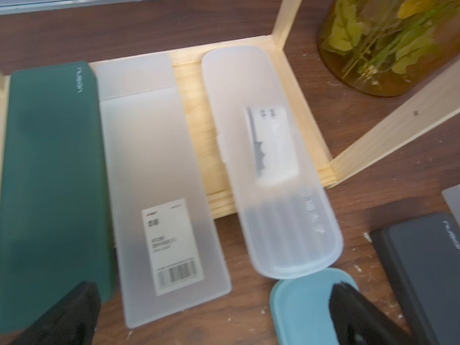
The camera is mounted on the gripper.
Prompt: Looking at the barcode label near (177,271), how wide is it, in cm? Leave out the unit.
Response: 3.3

